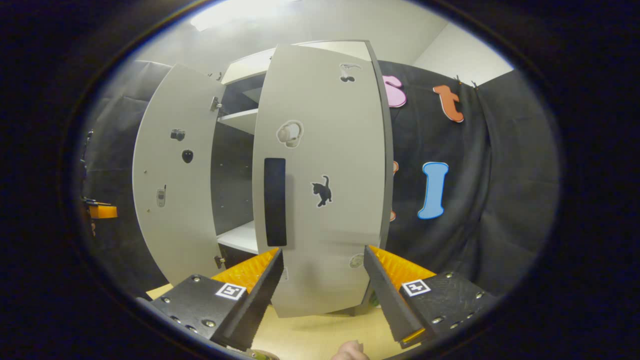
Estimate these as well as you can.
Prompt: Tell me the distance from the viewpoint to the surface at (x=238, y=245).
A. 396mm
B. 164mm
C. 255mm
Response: A

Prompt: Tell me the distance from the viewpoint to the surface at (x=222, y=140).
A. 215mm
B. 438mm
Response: B

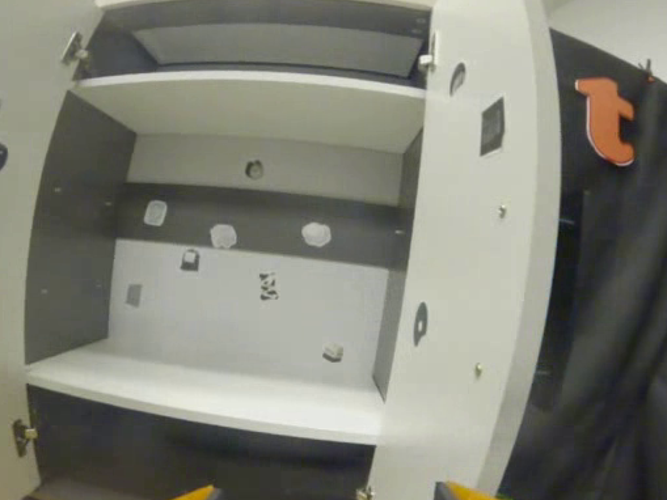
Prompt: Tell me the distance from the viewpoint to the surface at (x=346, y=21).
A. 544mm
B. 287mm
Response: A

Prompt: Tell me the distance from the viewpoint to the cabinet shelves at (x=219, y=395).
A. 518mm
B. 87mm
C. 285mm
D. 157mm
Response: A

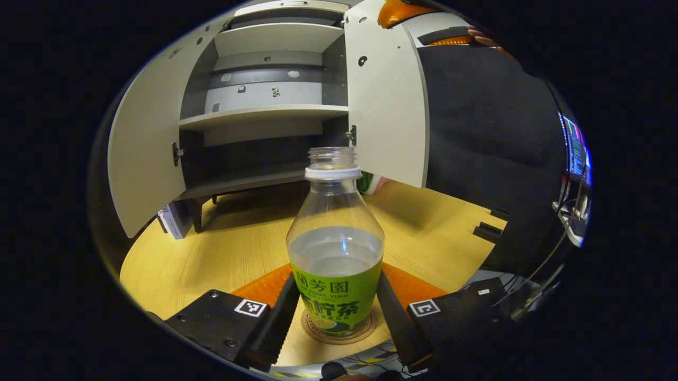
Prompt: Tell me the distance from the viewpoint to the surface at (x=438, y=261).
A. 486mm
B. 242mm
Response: B

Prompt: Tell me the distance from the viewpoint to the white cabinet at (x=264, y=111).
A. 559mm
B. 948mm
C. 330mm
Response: C

